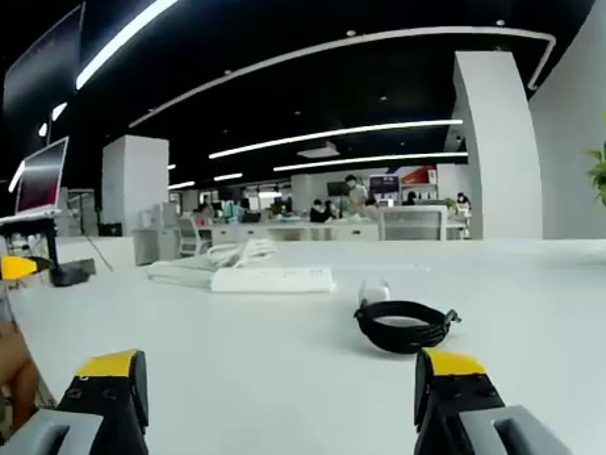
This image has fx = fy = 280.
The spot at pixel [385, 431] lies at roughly 0.129 metres from the camera.
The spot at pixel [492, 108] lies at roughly 2.218 metres from the camera.
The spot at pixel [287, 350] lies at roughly 0.263 metres from the camera.
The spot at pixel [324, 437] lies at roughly 0.128 metres from the camera.
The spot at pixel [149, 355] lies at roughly 0.221 metres from the camera.
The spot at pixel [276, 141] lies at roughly 5.081 metres from the camera.
